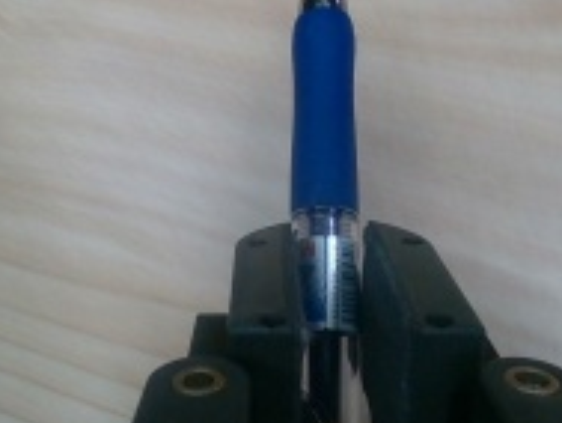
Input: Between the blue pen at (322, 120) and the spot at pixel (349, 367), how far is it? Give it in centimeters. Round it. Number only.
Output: 4
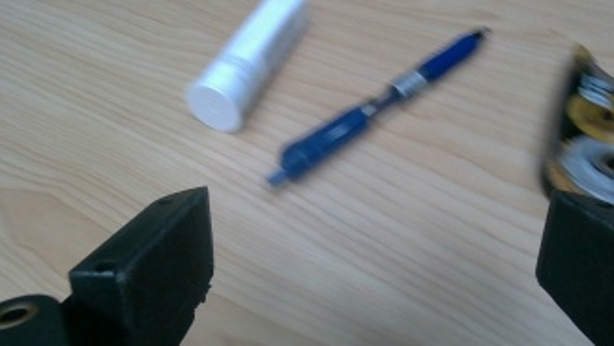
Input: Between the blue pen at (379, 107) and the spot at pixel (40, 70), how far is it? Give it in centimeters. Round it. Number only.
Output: 19
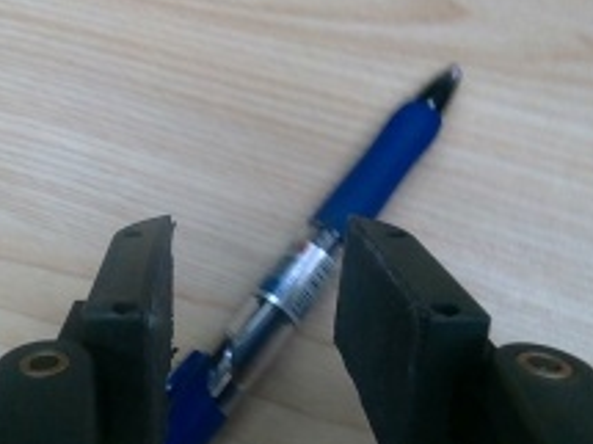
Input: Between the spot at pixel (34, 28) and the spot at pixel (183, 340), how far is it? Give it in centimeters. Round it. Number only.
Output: 9
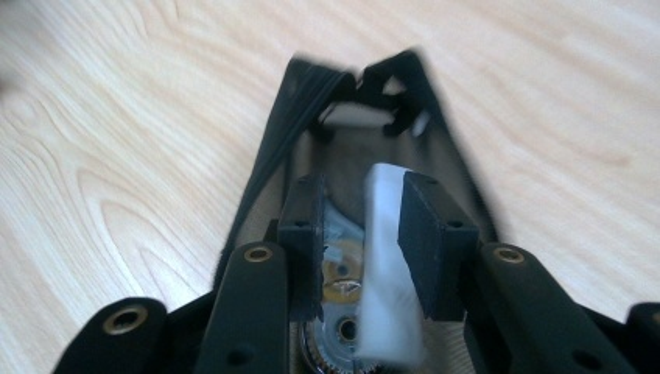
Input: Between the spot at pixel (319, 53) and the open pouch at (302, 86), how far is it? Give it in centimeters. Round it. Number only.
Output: 10
